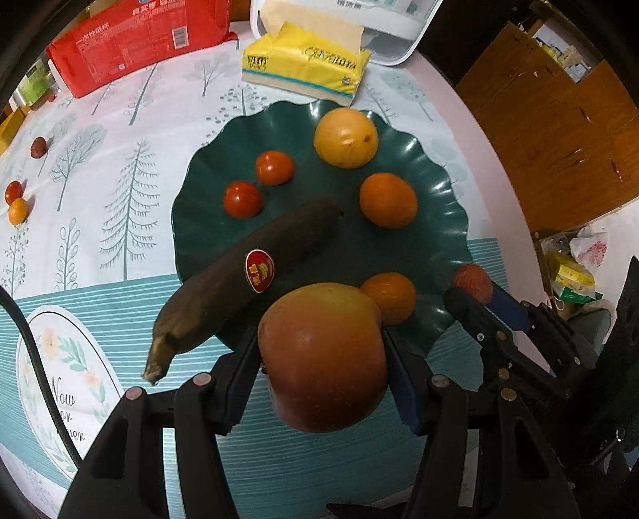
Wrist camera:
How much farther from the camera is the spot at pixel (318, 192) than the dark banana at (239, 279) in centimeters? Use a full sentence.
Taking the dark banana at (239, 279) as the reference, the spot at pixel (318, 192) is farther away by 6.3 cm.
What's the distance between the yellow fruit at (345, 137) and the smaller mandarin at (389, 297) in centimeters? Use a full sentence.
The distance from the yellow fruit at (345, 137) to the smaller mandarin at (389, 297) is 12.3 cm.
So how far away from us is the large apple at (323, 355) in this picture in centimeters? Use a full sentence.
The range from the camera to the large apple at (323, 355) is 7.9 cm.
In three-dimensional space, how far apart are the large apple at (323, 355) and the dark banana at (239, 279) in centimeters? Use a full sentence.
The real-world distance between the large apple at (323, 355) and the dark banana at (239, 279) is approximately 7.3 cm.
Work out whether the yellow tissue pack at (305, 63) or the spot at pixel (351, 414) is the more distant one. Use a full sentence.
Given the yellow tissue pack at (305, 63) and the spot at pixel (351, 414), the farther one from the lens is the yellow tissue pack at (305, 63).
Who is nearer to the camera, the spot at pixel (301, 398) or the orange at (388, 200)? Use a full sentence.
Comparing the spot at pixel (301, 398) with the orange at (388, 200), the nearer to the camera is the spot at pixel (301, 398).
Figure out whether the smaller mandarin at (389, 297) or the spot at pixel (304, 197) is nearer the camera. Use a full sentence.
Between the smaller mandarin at (389, 297) and the spot at pixel (304, 197), the nearer to the camera turns out to be the smaller mandarin at (389, 297).
